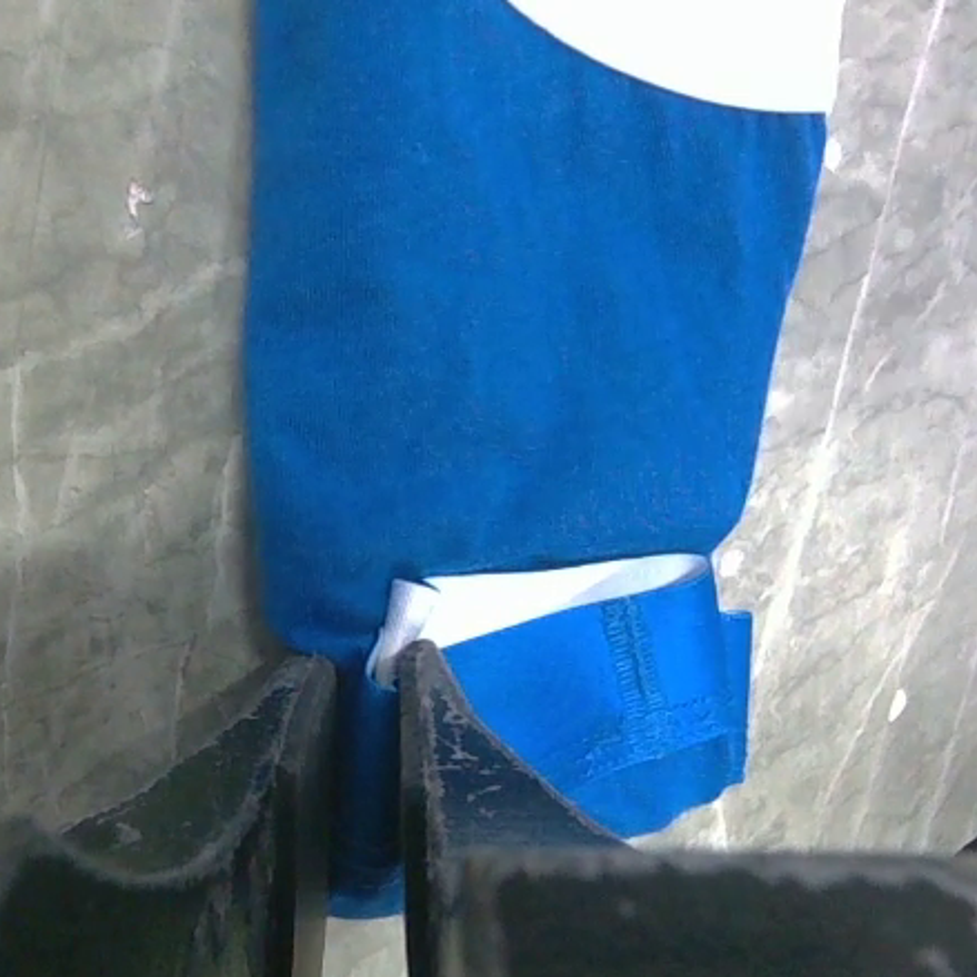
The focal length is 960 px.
Measured sideways from the fingers, the position of the blue cloth at column 526, row 243 is 2.3 cm to the right.
The along-axis distance from the fingertips to the blue cloth at column 526, row 243 works out to 4.1 cm.
